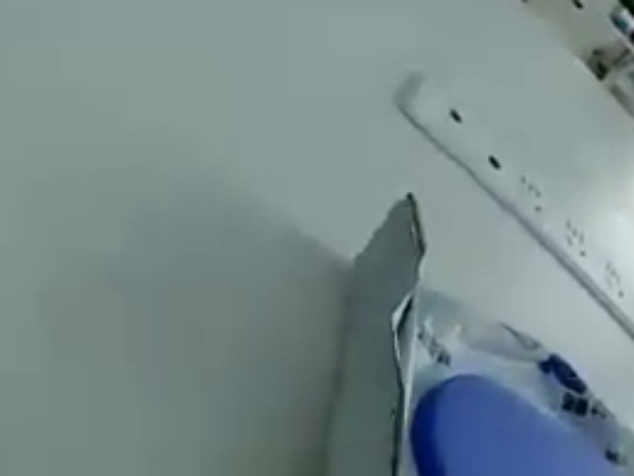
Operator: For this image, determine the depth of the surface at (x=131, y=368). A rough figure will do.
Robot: About 11 centimetres from the camera.
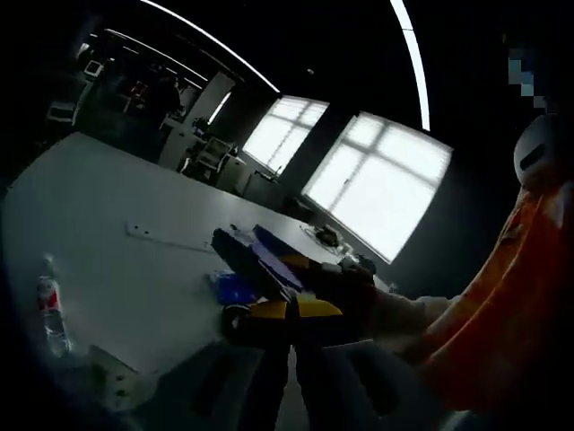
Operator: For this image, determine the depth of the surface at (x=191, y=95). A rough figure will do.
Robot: About 439 centimetres from the camera.
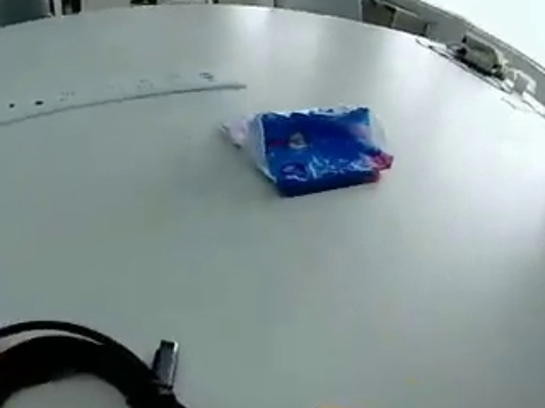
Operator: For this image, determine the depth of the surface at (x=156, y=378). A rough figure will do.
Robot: About 13 centimetres from the camera.
